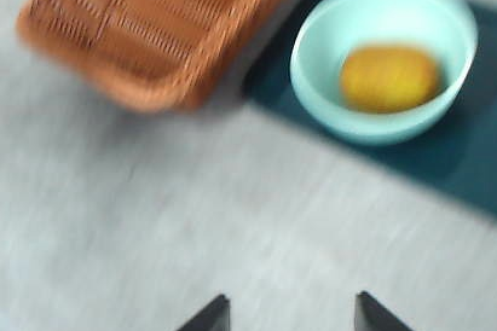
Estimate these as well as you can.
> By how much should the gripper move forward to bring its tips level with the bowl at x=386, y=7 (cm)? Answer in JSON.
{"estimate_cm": 32.3}
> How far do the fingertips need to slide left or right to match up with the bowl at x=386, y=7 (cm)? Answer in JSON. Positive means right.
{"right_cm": 7.2}
